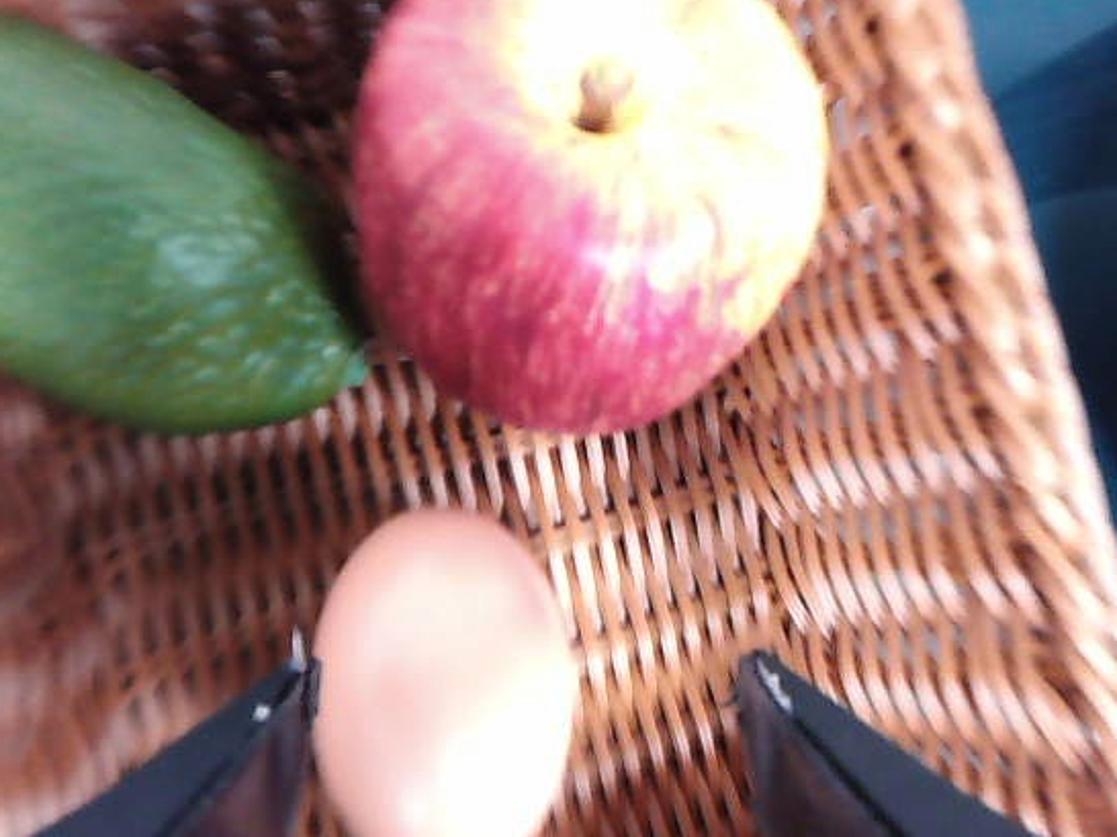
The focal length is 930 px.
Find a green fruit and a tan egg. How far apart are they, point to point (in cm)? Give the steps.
Green fruit: at (84, 215), depth: about 12.5 cm
Tan egg: at (444, 694), depth: about 14.1 cm
Gap in the image plane: about 8.2 cm
Depth gap = 14.1 - 12.5 = 1.6 cm
Total distance = sqrt(gap in the image plane^2 + depth gap^2) = sqrt(8.2^2 + 1.6^2) = 8.4 cm
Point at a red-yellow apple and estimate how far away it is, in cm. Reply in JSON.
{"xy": [592, 185], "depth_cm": 11.6}
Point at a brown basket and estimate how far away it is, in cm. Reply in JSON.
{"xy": [921, 441], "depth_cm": 15.7}
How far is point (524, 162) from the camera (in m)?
0.116
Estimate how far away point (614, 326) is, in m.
0.122
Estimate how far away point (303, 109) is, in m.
0.178
